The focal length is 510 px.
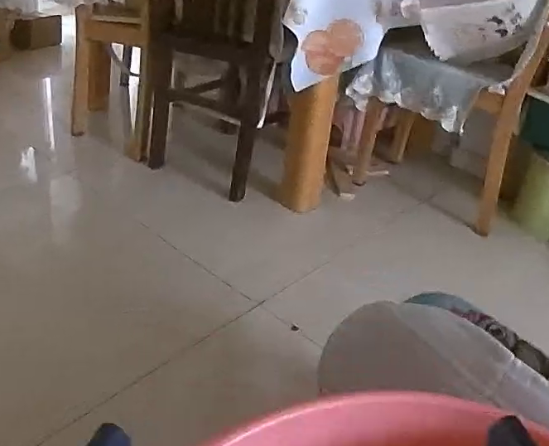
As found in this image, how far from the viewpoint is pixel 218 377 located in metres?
0.86

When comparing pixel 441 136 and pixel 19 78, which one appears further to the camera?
pixel 19 78

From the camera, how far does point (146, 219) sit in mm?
1283

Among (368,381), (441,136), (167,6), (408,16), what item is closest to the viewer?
(368,381)

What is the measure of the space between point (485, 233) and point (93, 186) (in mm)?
1143

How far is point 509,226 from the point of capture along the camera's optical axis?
1.47 m

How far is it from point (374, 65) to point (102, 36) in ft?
2.78

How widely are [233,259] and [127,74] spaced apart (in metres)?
1.06

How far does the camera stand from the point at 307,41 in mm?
1086

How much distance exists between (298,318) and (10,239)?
0.76 m

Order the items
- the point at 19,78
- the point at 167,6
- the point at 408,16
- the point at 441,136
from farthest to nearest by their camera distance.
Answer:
the point at 19,78 → the point at 441,136 → the point at 167,6 → the point at 408,16

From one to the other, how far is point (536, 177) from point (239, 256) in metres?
0.92

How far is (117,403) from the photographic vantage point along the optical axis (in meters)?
0.79

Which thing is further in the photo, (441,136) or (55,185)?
(441,136)

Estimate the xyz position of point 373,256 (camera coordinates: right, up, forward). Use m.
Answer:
(0.241, -0.080, 1.227)

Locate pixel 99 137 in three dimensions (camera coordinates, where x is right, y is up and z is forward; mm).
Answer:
(-623, 317, 1730)

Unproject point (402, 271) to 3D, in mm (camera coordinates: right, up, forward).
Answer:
(306, -114, 1192)

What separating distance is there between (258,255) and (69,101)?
4.507ft

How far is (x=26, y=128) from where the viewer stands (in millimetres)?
1783

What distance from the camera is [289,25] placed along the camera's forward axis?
102.2 cm

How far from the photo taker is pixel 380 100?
4.715 feet

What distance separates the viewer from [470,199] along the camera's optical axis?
1.58 meters

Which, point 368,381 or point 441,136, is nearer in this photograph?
point 368,381
